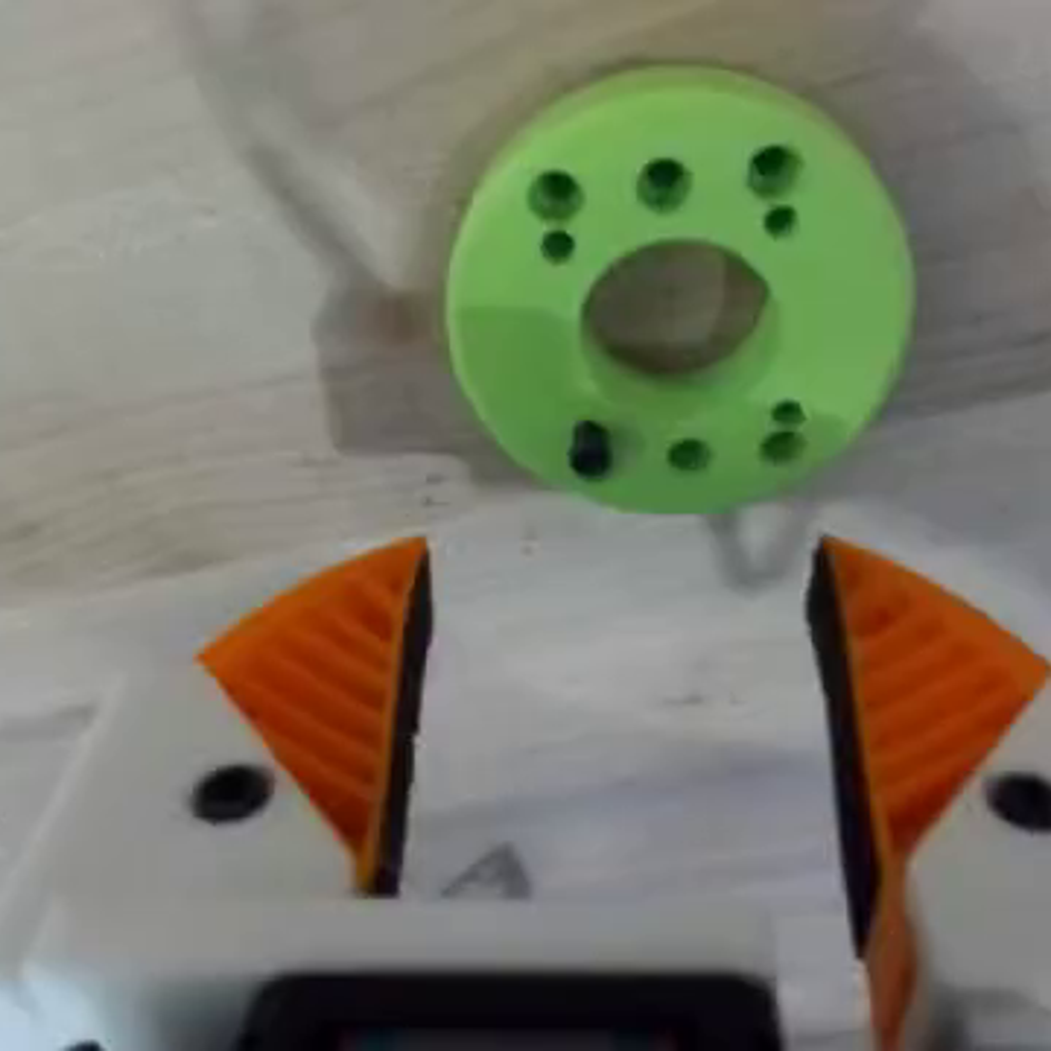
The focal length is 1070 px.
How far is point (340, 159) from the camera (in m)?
0.20
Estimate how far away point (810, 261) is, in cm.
19.3
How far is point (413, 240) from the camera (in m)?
0.21
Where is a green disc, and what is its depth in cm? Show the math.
Location: (684, 156)
Edge pixels: (448, 290), (912, 290)
Apparent size = 912 - 448 = 464 px
Real size: about 8.6 cm
Distance = focal length * real size / apparent size = 1070 * 8.6 / 464 = 19.8 cm
